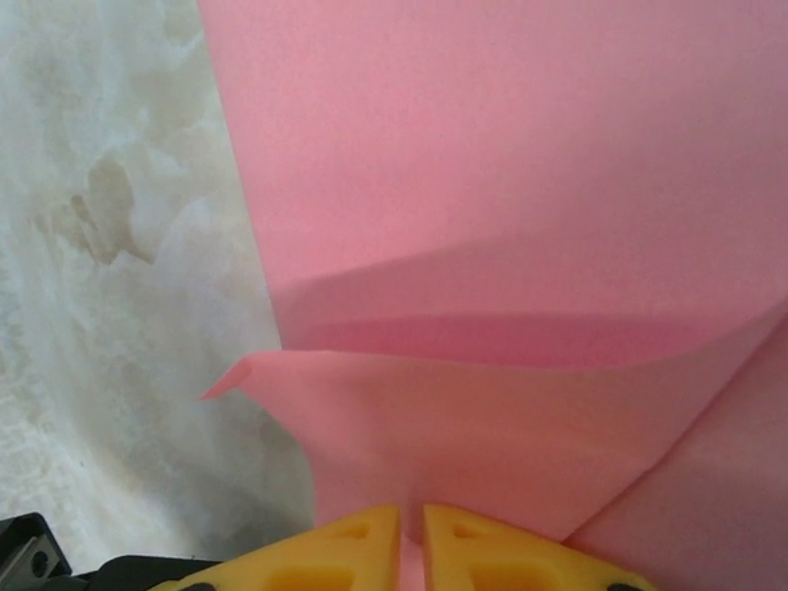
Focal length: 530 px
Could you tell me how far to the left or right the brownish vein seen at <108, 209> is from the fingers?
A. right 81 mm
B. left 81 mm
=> B
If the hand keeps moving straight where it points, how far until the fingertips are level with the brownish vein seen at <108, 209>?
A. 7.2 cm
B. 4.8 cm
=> A
